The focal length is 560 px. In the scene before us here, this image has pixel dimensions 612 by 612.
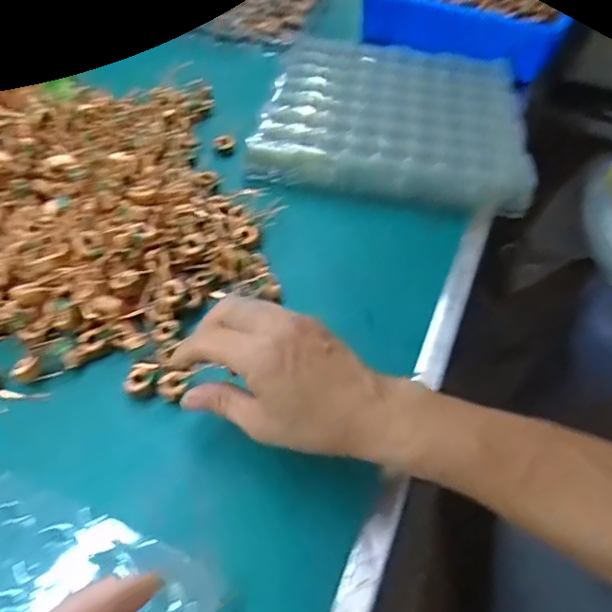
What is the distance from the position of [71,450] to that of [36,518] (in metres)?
0.047

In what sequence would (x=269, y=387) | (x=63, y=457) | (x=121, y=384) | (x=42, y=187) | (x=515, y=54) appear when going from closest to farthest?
(x=269, y=387) → (x=63, y=457) → (x=121, y=384) → (x=42, y=187) → (x=515, y=54)

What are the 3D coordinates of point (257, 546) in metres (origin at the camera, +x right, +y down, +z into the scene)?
(-0.030, 0.146, 0.338)

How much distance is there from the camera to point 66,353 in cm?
40.0

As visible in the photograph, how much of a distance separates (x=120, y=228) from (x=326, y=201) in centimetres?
23.3

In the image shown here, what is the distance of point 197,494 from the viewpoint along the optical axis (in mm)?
350

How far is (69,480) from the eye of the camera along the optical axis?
1.147 feet

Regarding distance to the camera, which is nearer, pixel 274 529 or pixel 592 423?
pixel 274 529

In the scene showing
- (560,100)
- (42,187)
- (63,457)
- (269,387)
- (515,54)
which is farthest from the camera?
(560,100)

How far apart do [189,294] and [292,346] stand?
0.161 metres

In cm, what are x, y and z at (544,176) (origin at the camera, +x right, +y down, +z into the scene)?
(45.3, -24.6, 105.6)

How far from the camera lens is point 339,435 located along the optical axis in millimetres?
327

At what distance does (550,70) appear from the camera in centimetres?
99.4

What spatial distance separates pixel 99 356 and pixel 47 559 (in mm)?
147

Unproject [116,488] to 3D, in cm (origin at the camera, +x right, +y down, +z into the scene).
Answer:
(-12.0, 11.5, 35.0)

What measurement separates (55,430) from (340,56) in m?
0.556

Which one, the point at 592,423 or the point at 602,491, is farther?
the point at 592,423

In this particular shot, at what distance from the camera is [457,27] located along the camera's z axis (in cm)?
78.5

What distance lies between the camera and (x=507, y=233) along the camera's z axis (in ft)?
4.098

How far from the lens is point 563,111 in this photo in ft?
3.191

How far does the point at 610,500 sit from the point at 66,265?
1.291 feet

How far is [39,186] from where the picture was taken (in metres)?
0.476

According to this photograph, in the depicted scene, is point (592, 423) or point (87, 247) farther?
point (592, 423)
